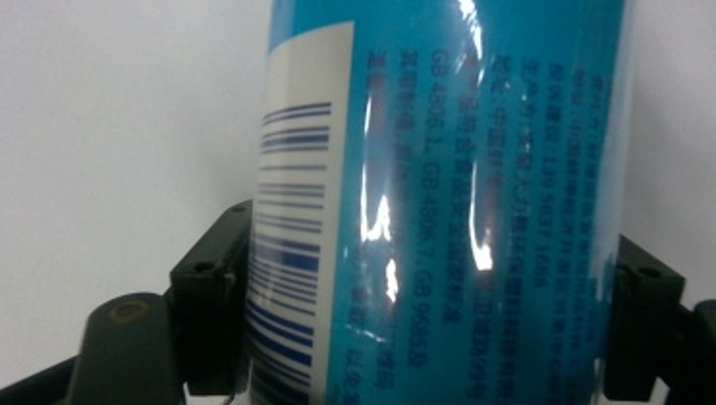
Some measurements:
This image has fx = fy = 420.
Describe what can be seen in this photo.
A shiny blue cylindrical object with a white barcode panel and columns of Chinese text fills the middle of the view. Black gripper parts are visible on its left and right sides, and the background is plain and pale.

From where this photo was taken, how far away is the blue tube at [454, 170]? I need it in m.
The camera is 0.051 m from the blue tube at [454, 170].

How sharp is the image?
Somewhat soft and blurry.

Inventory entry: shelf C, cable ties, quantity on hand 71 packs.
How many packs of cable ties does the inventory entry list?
The entry lists 71 packs of cable ties.

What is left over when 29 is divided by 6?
The remainder is 5.

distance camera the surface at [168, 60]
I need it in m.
Somewhere near 0.108 m.

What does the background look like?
A plain, pale grey-white surface.

